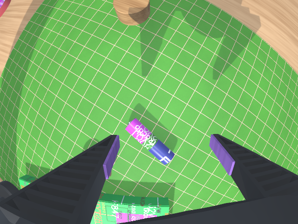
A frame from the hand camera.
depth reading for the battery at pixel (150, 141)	0.13 m.
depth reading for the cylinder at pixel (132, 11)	0.12 m.
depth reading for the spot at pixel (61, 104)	0.15 m.
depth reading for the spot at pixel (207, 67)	0.15 m.
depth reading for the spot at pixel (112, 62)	0.15 m.
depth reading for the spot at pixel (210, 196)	0.15 m.
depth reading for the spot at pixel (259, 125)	0.14 m.
